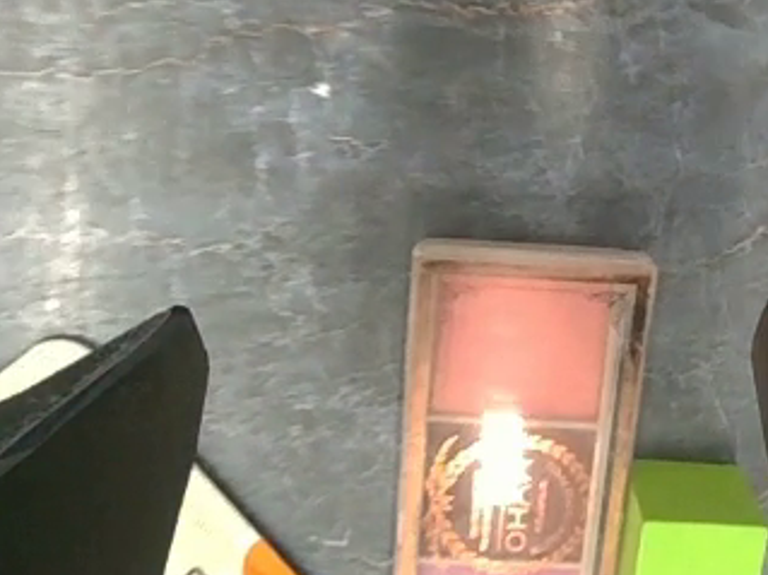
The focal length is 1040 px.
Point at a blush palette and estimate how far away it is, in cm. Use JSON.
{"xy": [526, 313], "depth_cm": 19.8}
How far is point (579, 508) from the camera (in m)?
0.21
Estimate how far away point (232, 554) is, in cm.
21.9
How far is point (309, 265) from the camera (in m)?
0.20
